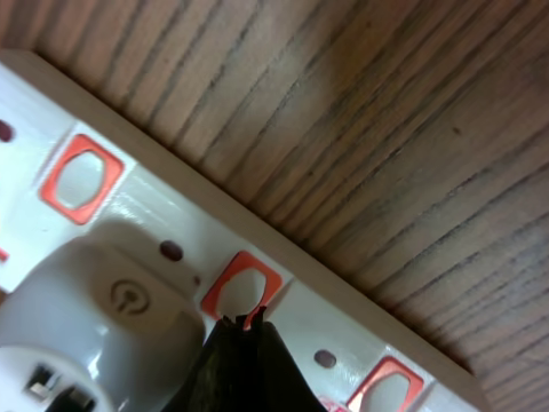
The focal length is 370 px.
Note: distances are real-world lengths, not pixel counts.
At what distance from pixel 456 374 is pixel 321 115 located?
0.095 meters

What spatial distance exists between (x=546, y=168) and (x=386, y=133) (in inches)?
1.72

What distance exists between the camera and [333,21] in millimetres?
95

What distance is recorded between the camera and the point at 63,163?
97mm

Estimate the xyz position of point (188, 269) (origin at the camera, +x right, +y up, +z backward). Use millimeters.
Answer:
(-24, -18, -104)

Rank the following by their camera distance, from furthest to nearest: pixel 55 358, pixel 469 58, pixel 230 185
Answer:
pixel 230 185 > pixel 469 58 > pixel 55 358

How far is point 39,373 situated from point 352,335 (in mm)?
80

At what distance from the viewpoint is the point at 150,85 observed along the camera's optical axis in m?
0.107

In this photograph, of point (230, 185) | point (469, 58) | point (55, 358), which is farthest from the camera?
point (230, 185)

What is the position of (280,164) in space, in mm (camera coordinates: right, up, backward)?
(2, 12, -111)

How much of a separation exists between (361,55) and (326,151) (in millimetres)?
27

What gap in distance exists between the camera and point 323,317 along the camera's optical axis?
0.354 feet

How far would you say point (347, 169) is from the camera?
0.110 metres

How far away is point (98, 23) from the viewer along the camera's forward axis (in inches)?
4.00

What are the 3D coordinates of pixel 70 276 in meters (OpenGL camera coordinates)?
(-0.044, -0.015, -0.077)

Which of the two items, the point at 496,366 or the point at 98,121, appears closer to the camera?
the point at 98,121

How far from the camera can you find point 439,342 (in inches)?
5.14

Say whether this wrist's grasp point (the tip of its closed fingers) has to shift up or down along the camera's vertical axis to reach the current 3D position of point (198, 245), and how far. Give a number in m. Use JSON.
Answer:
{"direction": "up", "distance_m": 0.023}

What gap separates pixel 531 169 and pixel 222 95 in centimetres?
8.7

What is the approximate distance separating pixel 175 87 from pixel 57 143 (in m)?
0.036

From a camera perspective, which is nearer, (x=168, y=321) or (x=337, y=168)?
(x=168, y=321)

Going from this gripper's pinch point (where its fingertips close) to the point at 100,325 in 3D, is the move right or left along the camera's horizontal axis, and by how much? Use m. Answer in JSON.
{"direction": "left", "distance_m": 0.031}

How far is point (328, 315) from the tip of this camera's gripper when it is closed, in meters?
0.025

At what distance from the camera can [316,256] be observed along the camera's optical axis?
4.83 inches

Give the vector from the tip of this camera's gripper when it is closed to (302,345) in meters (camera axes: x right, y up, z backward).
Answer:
(0.014, -0.006, -0.014)

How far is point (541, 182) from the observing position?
0.105m

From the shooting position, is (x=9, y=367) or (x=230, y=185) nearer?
(x=9, y=367)
